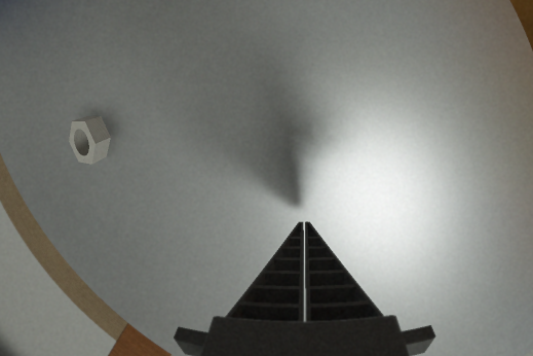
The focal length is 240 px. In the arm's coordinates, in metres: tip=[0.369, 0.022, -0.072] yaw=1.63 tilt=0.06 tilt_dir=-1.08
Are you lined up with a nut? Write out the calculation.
Nut: pixel (94, 136)
Going straight down, the gripper lands at: (305, 213)
Error right in the picture ≈ -0.145 m
Error up in the picture ≈ 0.059 m
Picture right, in the arm's axes = (cos(yaw), sin(yaw)) = (cos(1.63), sin(1.63)) = (-0.059, 0.998)
Picture up, in the arm's axes = (-sin(yaw), cos(yaw)) = (-0.998, -0.059)
Move = error right × picture right + error up × picture up = -0.145 × (-0.059, 0.998) + 0.059 × (-0.998, -0.059) = (-0.050, -0.148) m
New position = tip + move = (0.369, 0.022) + (-0.050, -0.148) = (0.319, -0.126) m
Distance to move = √((-0.050)² + (-0.148)²) = 0.156 m
Lined up (within 0.02 m)? 0.156 ≥ 0.02, so no
